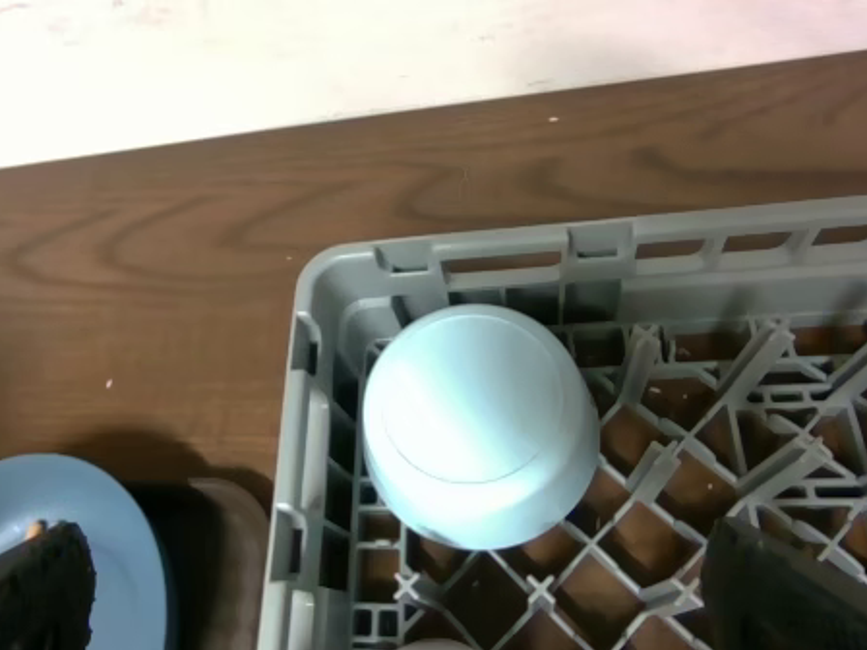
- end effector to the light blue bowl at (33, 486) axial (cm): 24
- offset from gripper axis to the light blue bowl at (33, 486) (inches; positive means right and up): [-8, -7]
